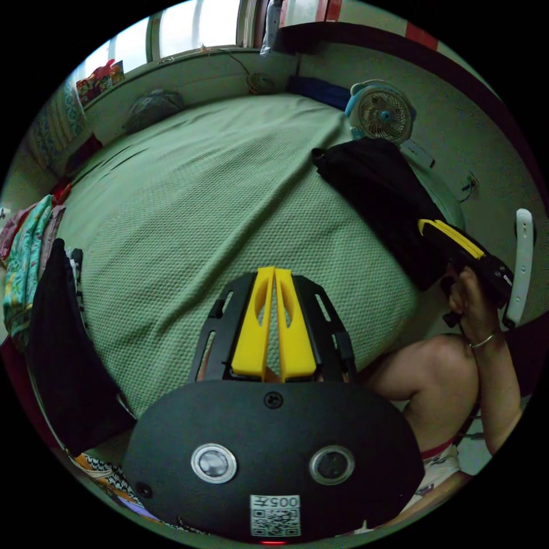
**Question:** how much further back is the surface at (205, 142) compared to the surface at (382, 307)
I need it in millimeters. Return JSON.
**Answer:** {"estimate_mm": 145}

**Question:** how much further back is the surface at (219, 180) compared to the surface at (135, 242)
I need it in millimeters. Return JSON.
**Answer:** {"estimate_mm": 85}

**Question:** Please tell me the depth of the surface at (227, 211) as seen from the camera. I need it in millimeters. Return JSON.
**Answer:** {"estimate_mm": 336}

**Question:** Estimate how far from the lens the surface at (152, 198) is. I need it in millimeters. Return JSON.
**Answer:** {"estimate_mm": 330}

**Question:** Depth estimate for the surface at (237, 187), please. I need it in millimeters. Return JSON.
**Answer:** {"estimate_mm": 366}

